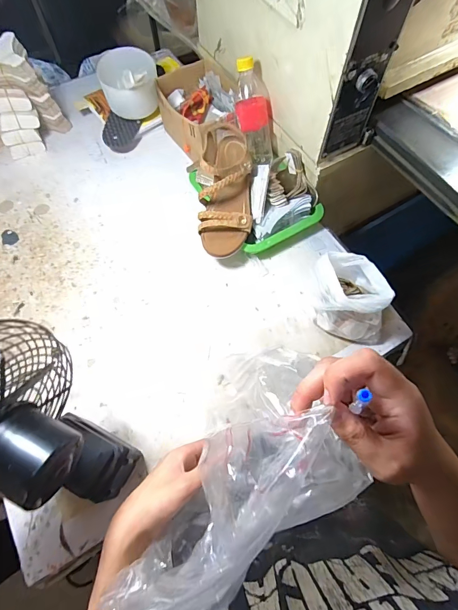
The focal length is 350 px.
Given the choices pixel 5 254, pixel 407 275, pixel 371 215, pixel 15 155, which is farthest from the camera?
pixel 407 275

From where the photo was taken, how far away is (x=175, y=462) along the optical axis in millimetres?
404

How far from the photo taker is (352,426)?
0.240 meters

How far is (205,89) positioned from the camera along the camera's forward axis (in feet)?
2.498

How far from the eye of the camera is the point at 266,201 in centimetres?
67.6

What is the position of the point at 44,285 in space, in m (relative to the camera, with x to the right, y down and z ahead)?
(-0.359, -0.038, 0.684)

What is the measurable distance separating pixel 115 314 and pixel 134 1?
5.380ft

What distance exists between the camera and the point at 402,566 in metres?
0.312

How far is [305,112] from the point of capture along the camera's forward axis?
2.037 ft

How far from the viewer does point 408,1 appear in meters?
0.466

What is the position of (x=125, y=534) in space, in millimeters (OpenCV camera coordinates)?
(-104, 230, 351)

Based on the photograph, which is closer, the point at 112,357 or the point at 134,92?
the point at 112,357

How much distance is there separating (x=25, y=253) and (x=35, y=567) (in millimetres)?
545

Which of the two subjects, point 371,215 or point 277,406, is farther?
point 371,215

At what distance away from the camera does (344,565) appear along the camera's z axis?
311 millimetres

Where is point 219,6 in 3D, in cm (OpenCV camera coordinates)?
(-1.8, -59.2, 69.4)

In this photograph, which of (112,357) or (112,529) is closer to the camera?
(112,529)

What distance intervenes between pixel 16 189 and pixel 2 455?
691 millimetres

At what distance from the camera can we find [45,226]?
0.747 meters

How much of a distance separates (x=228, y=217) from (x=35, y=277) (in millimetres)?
401

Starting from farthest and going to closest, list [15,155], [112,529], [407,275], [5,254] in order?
[407,275] > [15,155] > [5,254] > [112,529]

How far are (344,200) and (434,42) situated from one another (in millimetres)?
409

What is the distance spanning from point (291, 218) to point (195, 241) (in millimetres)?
198
